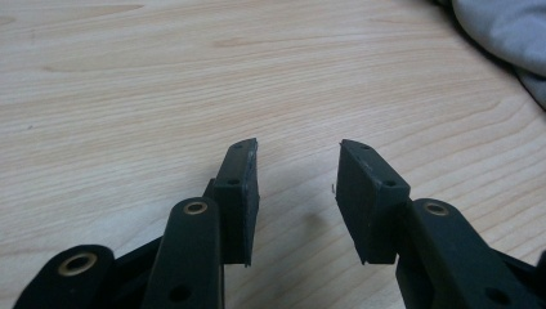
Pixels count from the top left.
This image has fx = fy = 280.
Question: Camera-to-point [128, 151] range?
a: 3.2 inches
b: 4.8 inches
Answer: b

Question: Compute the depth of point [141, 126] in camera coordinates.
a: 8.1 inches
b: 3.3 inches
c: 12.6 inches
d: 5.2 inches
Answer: d

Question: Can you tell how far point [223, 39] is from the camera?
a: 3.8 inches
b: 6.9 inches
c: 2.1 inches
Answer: b

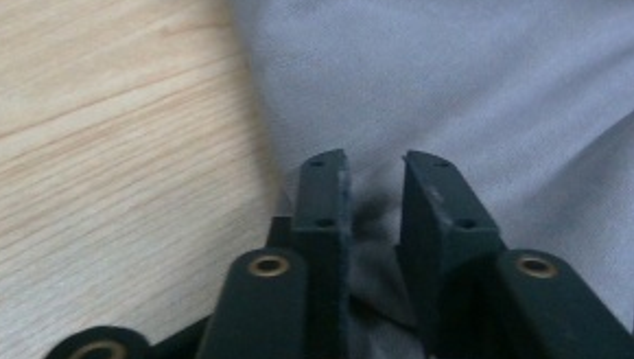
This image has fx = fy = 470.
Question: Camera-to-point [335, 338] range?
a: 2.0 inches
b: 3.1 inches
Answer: b

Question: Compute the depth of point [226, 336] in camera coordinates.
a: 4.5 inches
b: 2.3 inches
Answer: b

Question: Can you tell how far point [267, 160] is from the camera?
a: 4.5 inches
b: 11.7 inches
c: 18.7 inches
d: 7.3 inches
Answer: a

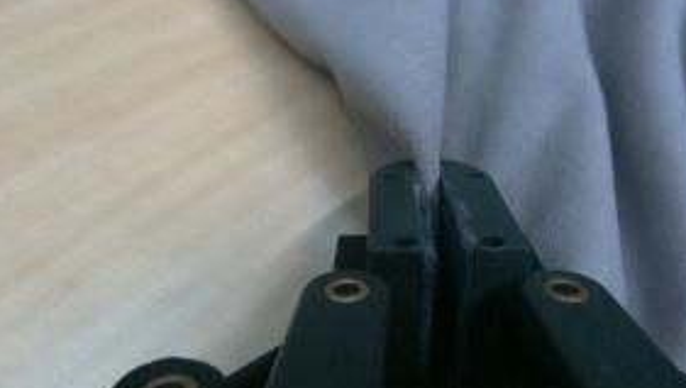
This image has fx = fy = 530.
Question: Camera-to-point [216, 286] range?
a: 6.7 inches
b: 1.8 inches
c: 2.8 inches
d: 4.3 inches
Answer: d

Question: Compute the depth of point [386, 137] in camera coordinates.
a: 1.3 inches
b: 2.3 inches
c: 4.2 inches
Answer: c

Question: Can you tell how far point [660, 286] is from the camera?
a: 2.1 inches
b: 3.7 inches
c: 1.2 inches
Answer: b

